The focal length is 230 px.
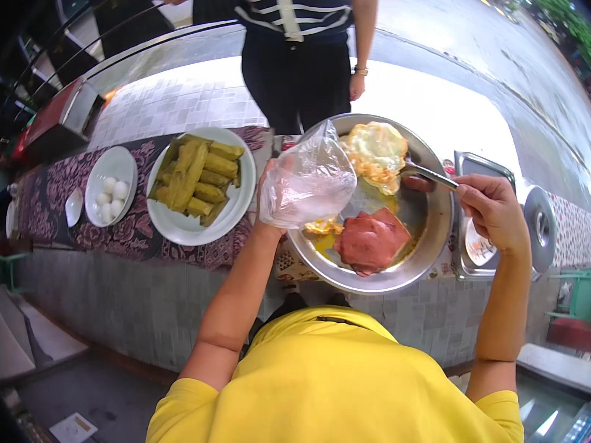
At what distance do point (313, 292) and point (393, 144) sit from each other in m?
1.087

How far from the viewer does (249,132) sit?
48.2 centimetres

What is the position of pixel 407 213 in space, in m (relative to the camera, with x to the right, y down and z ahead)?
(0.255, -0.020, 0.478)

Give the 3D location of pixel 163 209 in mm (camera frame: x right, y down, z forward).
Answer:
(-300, -29, 454)

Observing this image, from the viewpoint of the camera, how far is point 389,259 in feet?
1.489

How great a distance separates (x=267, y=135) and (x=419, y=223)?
0.404 m

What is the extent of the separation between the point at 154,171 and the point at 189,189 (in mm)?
139

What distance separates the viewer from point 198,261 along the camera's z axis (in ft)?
1.511

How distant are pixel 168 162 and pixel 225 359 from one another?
0.410 m

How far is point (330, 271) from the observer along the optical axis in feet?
1.499

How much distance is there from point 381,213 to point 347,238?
100 millimetres

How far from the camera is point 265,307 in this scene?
3.992ft

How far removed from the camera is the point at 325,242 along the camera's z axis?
1.529 feet

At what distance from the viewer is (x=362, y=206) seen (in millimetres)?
482

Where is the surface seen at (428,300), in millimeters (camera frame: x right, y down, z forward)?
(875, 519, 1258)

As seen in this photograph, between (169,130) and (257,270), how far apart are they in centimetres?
162.4

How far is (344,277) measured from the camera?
450 mm

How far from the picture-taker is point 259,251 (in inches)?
12.28
